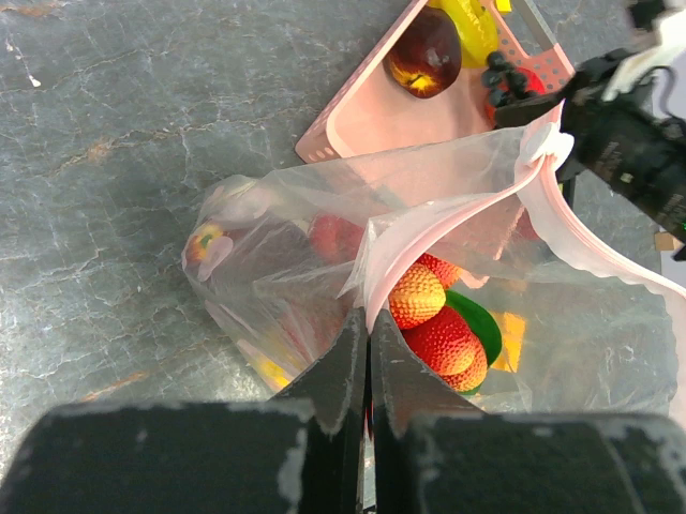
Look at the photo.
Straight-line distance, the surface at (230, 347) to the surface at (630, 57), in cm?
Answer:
about 36 cm
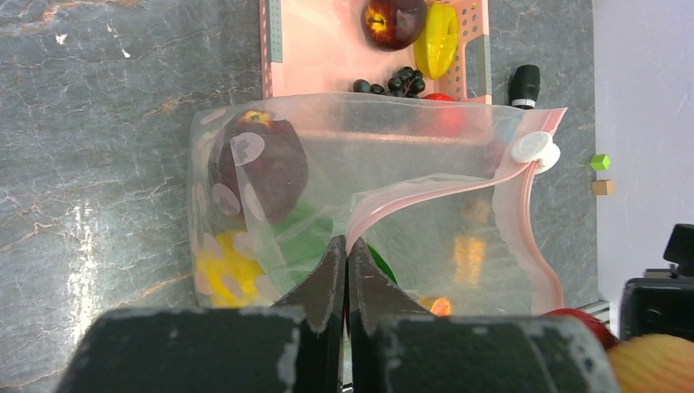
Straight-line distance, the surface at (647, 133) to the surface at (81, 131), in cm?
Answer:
about 94 cm
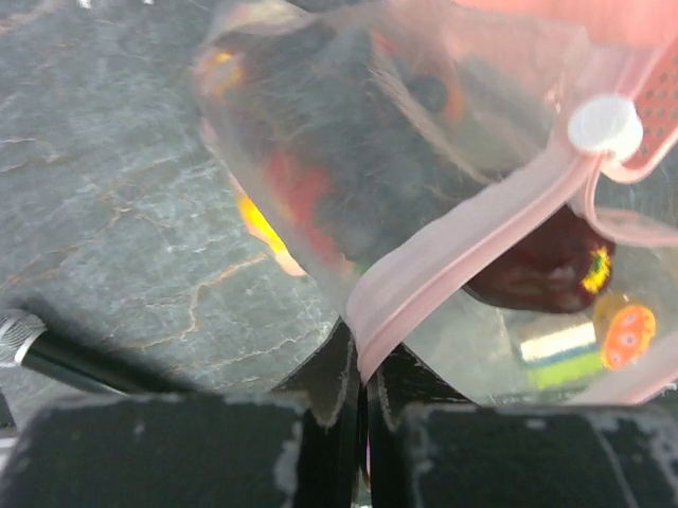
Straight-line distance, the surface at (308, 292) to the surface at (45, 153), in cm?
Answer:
about 25 cm
